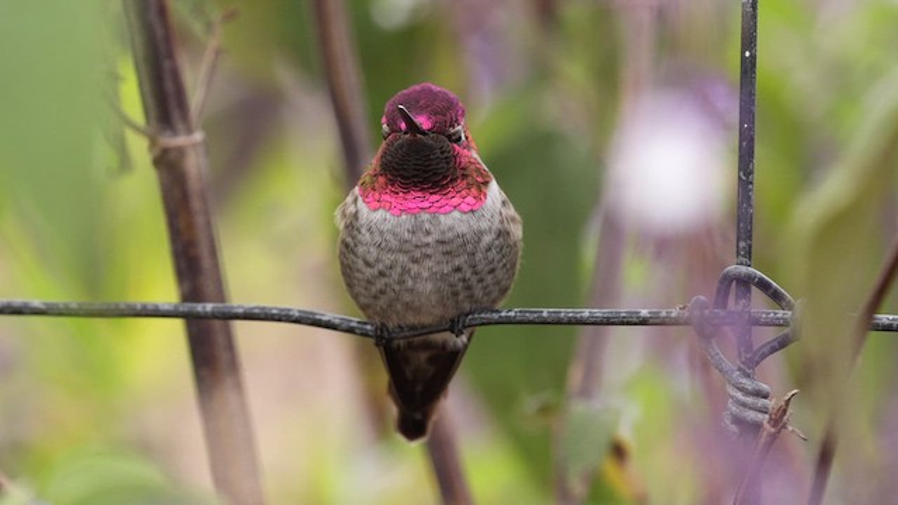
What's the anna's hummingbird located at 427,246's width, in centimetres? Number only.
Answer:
4
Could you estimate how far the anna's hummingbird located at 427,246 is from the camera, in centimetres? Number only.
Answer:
39
